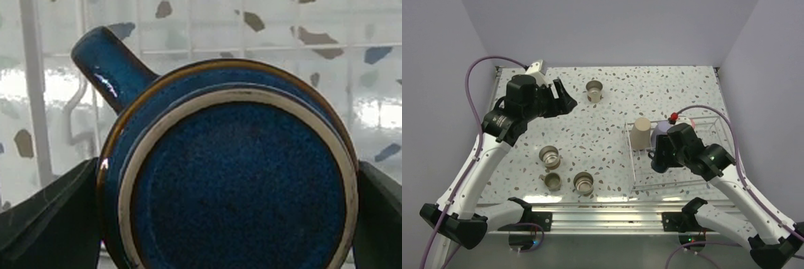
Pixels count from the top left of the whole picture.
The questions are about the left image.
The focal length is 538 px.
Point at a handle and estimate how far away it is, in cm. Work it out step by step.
Pixel: (113, 67)
Endpoints: (91, 85), (128, 48)
Apparent size = √((128 − 91)² + (85 − 48)²) = 52 px
Physical size ≈ 1.5 cm
Distance = focal length × physical size ÷ apparent size = 538 × 1.5 ÷ 52 = 15.5 cm
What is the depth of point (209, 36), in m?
0.309
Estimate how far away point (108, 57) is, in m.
0.146
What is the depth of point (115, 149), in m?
0.119
